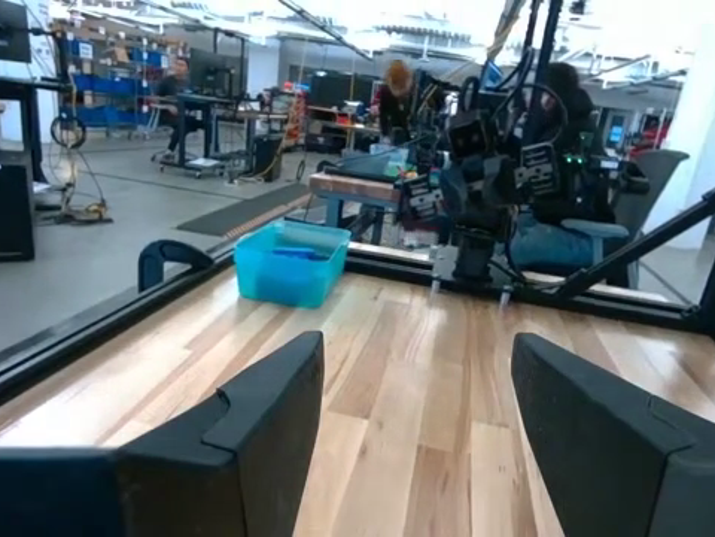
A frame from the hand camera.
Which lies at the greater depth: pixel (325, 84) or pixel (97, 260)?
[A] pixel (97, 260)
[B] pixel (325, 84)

[B] pixel (325, 84)

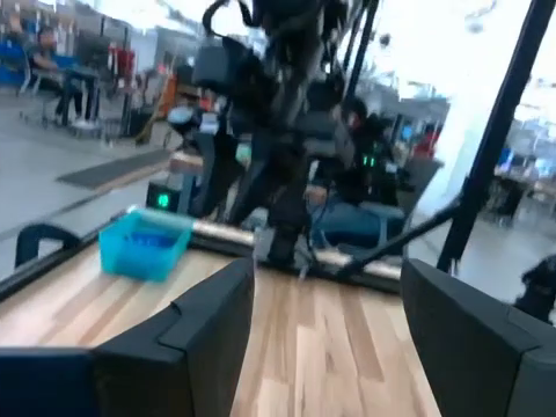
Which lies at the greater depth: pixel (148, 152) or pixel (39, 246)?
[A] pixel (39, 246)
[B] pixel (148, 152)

[B] pixel (148, 152)

